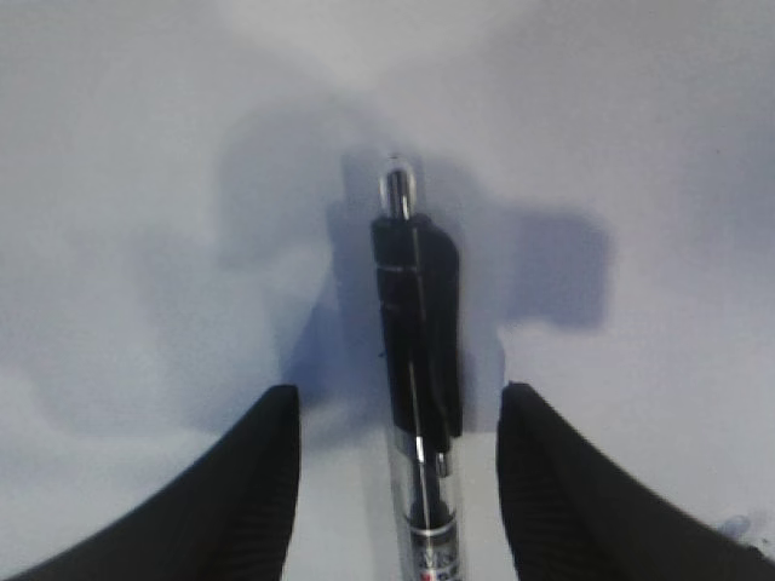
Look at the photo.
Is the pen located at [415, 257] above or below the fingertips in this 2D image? above
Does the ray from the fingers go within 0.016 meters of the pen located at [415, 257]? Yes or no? no
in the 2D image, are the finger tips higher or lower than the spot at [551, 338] lower
